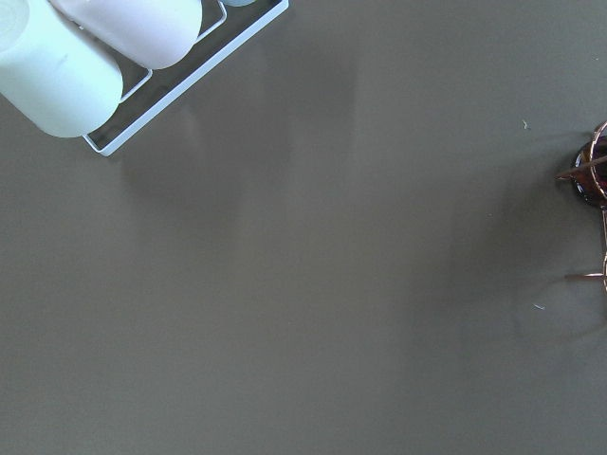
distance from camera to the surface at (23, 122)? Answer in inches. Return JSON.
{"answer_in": 16.4}
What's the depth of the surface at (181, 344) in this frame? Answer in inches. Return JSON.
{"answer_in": 15.4}
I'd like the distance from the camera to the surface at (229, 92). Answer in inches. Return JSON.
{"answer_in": 16.3}
